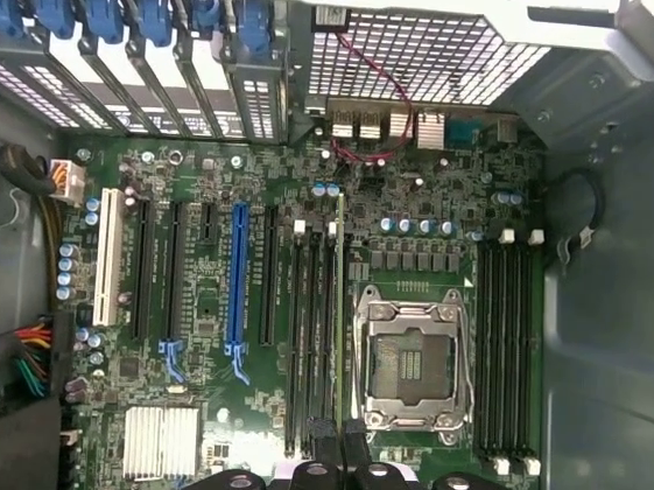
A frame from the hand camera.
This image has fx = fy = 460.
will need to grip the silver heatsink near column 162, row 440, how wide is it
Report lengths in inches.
1.8
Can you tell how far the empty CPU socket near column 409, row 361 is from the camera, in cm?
30.1
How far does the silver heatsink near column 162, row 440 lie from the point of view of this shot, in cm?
28.5
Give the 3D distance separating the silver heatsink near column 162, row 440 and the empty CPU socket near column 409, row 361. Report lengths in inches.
6.5
